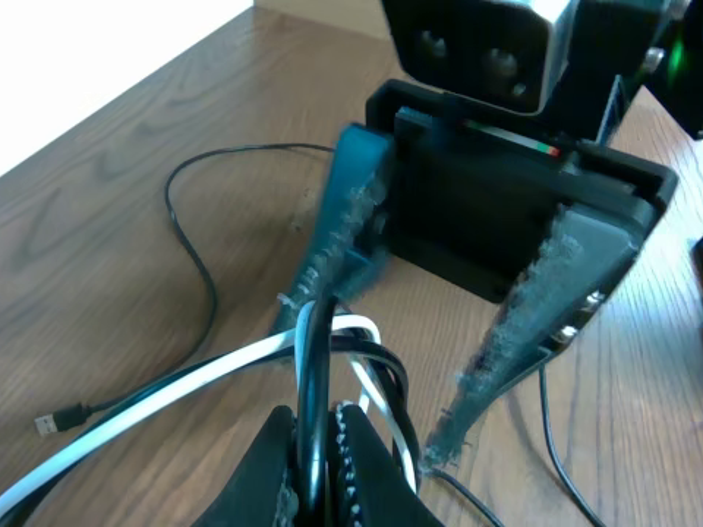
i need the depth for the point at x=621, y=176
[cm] 15 cm
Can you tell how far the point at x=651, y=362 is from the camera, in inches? 18 in
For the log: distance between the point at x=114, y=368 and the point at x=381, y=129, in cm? 29 cm
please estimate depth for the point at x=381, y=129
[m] 0.18 m
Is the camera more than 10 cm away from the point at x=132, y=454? Yes
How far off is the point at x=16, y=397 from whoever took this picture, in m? 0.32 m
